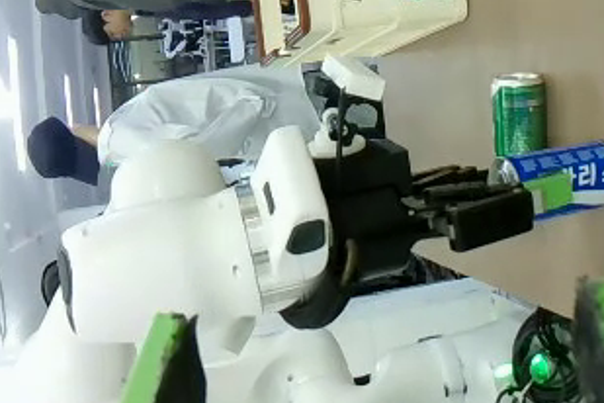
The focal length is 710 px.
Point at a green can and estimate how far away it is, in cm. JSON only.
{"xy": [518, 94], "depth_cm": 66.7}
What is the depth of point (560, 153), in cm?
51.5
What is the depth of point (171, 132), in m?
1.855
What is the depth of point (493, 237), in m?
0.436
